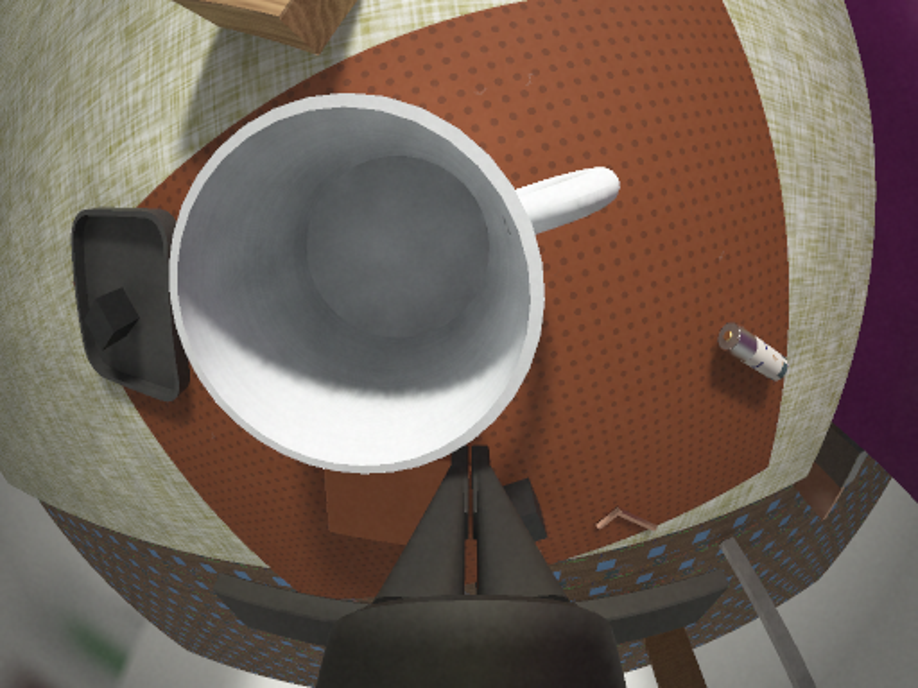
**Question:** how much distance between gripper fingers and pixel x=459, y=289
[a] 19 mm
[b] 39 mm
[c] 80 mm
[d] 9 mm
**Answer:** [c] 80 mm

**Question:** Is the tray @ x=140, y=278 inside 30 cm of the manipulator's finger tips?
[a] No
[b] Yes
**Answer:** [b] Yes

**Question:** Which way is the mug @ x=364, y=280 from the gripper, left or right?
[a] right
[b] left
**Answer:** [b] left

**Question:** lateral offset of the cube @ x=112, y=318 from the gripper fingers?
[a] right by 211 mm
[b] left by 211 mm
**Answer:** [b] left by 211 mm

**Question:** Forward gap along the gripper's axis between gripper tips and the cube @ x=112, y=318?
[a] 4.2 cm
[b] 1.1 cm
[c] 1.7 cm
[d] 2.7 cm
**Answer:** [a] 4.2 cm

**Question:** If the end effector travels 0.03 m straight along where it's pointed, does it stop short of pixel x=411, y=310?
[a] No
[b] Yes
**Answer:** [b] Yes

